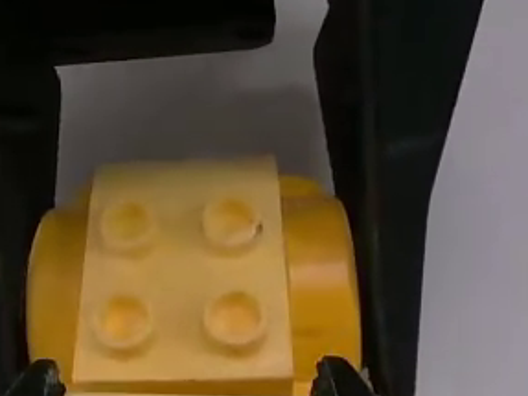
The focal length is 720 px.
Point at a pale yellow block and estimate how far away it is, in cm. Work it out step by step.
Position in the image: (183, 301)
Edge pixels: (83, 277), (286, 277)
Span in pixels = 286 - 83 = 203 px
True span ~ 2.9 cm
Depth = focal length * true span / span in pixels = 720 * 2.9 / 203 = 10.3 cm
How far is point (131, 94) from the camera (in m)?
0.189
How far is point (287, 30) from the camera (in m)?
0.197
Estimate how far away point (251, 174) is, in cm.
11.3
